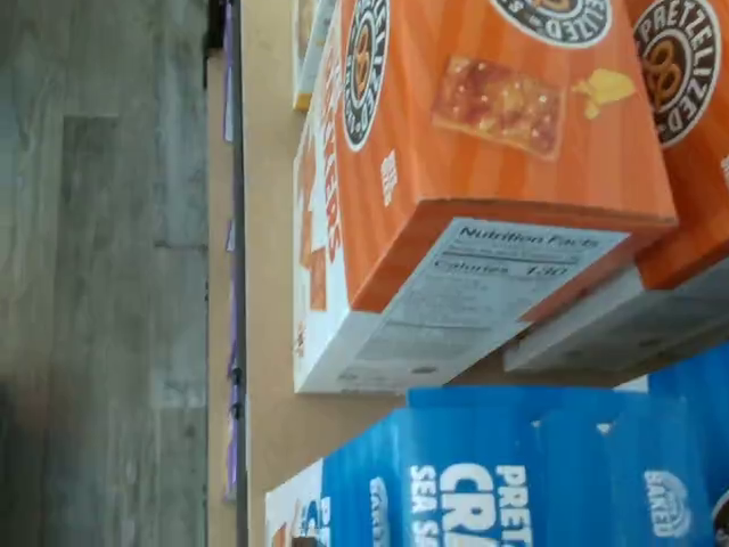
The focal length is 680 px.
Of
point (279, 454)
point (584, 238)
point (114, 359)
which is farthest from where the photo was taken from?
point (114, 359)

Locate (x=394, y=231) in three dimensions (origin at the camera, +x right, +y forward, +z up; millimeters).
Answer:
(5, 181, 14)

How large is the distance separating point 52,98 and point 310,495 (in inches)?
45.34

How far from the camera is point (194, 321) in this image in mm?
1090

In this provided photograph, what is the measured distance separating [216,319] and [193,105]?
43.4 cm

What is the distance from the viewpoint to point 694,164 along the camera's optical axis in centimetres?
23.9

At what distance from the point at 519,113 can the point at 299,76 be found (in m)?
0.24

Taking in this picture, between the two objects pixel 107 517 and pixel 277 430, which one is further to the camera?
pixel 107 517

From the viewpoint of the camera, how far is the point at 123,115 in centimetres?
119.3

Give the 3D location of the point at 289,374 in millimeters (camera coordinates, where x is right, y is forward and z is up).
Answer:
(-43, 353, -45)

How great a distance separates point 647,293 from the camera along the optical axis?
27.1 centimetres

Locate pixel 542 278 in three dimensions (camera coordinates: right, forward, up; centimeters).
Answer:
(5.1, 20.8, 0.2)

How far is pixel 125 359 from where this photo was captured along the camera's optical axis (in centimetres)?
104.2

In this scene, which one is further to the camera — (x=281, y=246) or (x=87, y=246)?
(x=87, y=246)

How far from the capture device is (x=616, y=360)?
37.1 centimetres

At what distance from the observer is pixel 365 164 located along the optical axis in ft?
0.69

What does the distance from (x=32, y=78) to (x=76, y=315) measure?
439 millimetres

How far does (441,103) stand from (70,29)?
1.27 m

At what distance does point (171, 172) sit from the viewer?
1175 mm

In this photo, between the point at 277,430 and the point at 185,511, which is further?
the point at 185,511

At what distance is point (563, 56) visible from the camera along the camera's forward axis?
0.611ft

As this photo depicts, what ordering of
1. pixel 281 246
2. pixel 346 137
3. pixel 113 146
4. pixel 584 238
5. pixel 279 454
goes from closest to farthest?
pixel 584 238 < pixel 346 137 < pixel 279 454 < pixel 281 246 < pixel 113 146

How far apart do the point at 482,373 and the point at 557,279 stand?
17.4 centimetres
